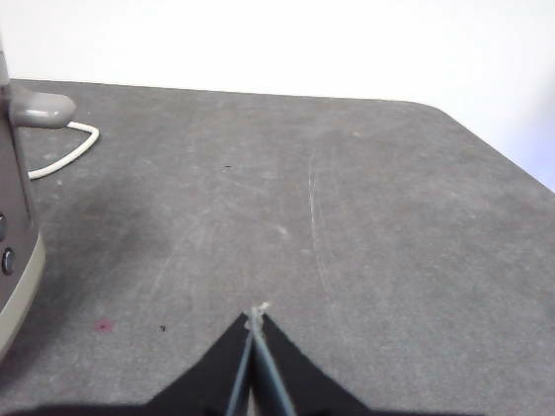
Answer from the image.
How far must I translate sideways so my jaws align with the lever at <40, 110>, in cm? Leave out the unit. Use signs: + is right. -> -11.0
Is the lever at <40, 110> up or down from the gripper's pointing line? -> up
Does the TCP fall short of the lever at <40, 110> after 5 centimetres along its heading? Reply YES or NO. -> YES
